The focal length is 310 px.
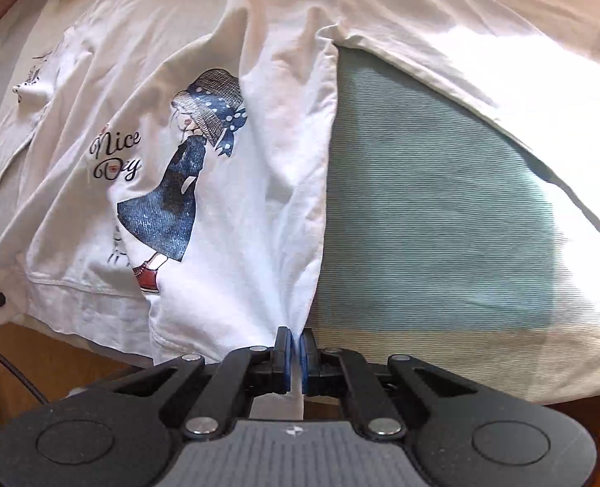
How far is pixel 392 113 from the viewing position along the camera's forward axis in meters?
0.202

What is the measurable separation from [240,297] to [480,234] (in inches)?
6.40

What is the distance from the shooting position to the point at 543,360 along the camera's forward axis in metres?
0.170

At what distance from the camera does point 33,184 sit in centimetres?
28.3

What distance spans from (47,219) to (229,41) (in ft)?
0.902

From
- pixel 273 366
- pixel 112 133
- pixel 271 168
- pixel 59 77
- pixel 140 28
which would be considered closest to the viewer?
pixel 273 366

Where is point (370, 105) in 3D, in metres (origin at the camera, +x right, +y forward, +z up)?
(0.051, 0.205, 0.101)

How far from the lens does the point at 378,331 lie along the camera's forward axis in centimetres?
20.1

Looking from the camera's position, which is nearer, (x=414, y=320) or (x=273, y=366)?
(x=273, y=366)

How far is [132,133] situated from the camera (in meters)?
0.233

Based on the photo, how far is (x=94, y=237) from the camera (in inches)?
9.77

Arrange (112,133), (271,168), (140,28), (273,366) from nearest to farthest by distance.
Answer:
(273,366), (271,168), (112,133), (140,28)

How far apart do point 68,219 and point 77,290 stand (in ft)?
0.248

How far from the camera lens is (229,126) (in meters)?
0.217

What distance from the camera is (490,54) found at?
0.182 m

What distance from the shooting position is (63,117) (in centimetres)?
27.5

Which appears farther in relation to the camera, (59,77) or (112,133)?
(59,77)

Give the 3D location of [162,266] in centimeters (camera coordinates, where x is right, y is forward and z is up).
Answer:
(-8.9, 18.6, -1.4)

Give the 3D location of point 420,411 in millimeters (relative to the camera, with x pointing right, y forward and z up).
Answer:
(29, 61, -39)

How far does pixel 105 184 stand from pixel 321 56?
0.216 m

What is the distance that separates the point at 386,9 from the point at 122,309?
0.349 meters

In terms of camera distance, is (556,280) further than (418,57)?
No

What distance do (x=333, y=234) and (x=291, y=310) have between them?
0.081m
